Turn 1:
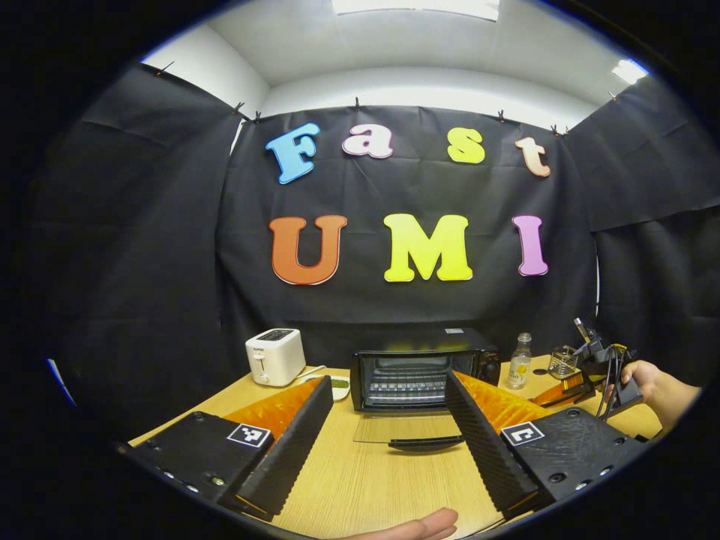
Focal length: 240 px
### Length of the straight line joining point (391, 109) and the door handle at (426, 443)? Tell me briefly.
A straight line from point (391, 109) to the door handle at (426, 443) would be 137 cm long.

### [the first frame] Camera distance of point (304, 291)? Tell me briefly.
Point (304, 291) sits 87 cm from the camera.

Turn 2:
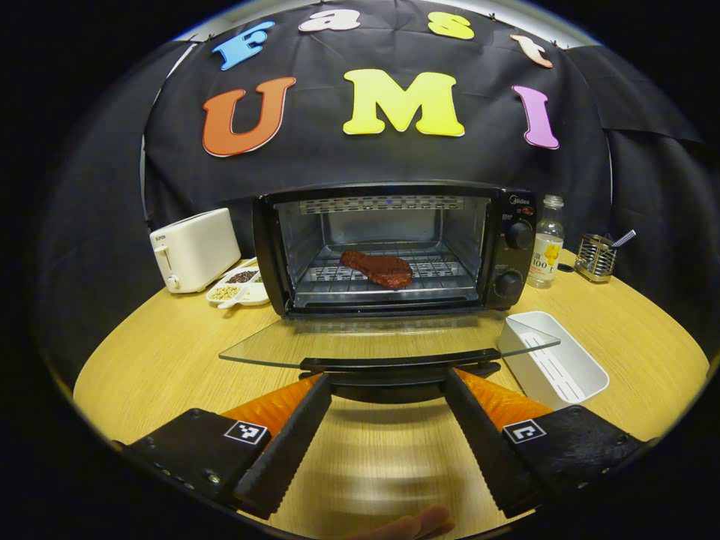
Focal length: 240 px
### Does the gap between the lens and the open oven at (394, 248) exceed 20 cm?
Yes.

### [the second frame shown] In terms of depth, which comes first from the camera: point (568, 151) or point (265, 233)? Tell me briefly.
Of point (265, 233) and point (568, 151), the one nearer the lens is point (265, 233).

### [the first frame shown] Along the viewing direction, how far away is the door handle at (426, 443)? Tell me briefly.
The z-distance from the camera to the door handle at (426, 443) is 30 cm.

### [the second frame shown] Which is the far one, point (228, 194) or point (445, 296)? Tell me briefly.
Of point (228, 194) and point (445, 296), the one sitting further away is point (228, 194).

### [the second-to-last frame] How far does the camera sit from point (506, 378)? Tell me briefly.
Along the camera's viewing axis, point (506, 378) is 54 cm out.

